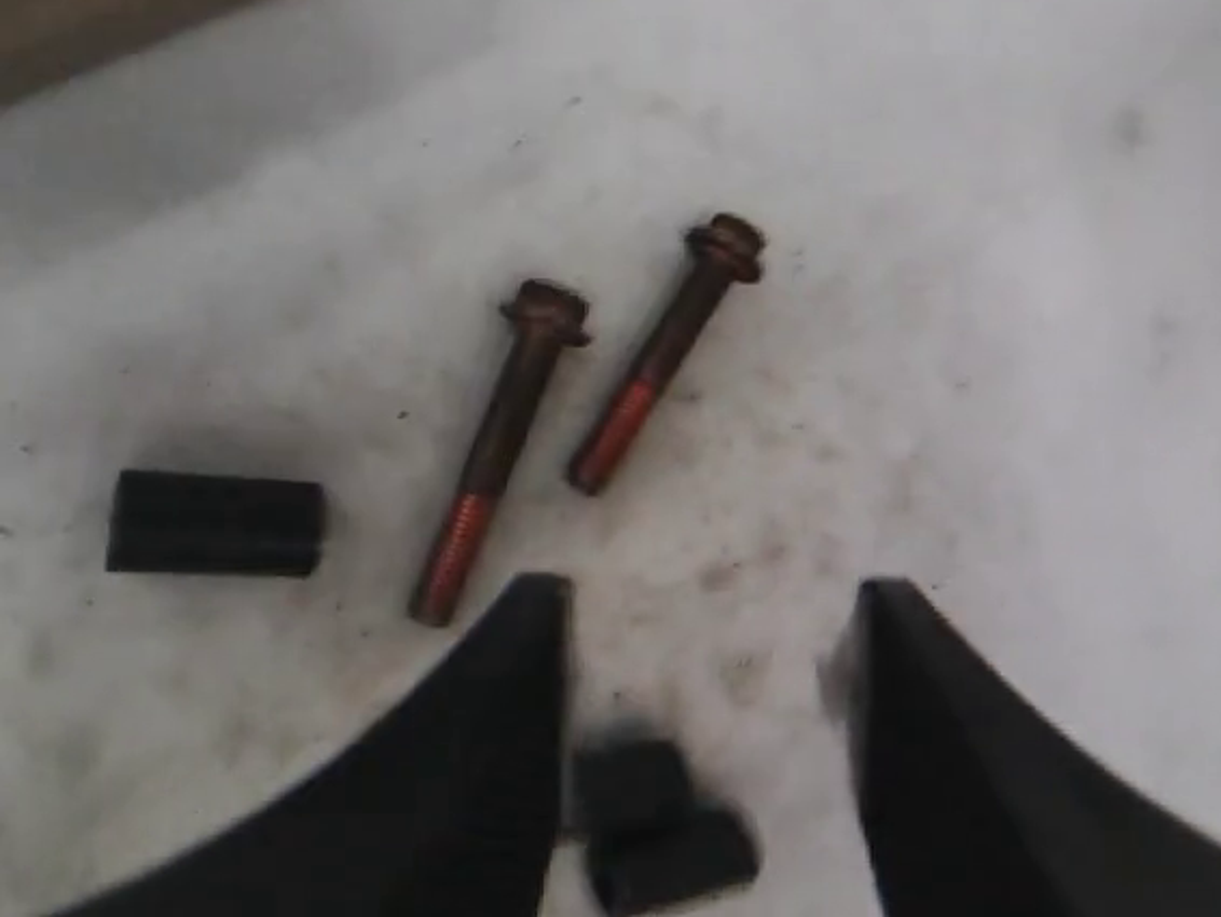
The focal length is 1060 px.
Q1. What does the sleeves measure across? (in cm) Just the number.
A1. 1.7

